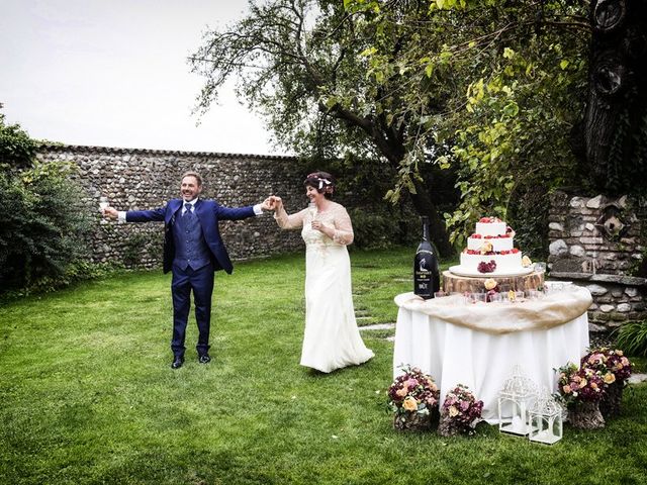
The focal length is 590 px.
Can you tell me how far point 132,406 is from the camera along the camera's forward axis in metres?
5.00

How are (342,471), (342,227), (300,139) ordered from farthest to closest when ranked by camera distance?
(300,139), (342,227), (342,471)

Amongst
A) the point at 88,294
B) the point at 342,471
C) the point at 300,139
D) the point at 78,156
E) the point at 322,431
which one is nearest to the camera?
the point at 342,471

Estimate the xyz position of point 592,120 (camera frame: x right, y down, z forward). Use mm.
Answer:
(2738, -1238, 6047)

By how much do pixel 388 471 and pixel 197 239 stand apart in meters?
3.36

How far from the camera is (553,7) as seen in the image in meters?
7.58

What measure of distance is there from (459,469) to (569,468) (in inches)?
25.1

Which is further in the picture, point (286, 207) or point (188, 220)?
point (286, 207)

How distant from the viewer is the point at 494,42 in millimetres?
6281

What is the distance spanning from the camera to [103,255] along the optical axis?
1470 centimetres

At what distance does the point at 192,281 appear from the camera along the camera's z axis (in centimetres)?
612

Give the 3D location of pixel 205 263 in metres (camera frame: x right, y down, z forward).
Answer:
(-1.21, 0.21, 6.13)

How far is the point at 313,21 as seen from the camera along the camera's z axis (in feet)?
54.6

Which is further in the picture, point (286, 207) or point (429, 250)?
point (286, 207)

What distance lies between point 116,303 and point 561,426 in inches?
332

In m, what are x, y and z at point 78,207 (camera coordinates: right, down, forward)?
(-5.35, -0.76, 12.98)

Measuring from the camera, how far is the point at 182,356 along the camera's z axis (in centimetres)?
628

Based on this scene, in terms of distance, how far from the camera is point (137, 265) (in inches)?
600

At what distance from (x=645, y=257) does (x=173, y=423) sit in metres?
5.24

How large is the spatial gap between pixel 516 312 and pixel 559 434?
2.80 ft

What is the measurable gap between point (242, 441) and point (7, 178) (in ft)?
32.1

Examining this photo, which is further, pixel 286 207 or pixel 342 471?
pixel 286 207

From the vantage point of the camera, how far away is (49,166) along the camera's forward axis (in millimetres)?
12945
